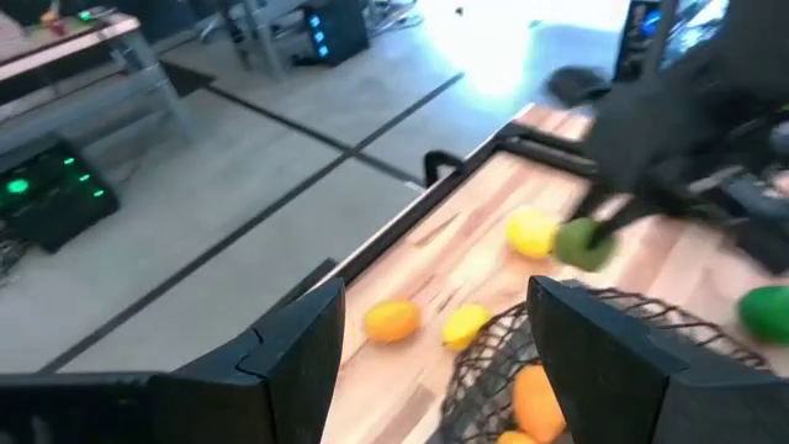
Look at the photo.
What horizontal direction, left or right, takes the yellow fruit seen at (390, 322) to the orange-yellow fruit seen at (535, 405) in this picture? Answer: Right
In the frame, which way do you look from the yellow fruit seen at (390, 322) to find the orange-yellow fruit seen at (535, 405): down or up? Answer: Down
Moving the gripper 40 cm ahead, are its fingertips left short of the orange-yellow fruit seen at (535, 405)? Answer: No
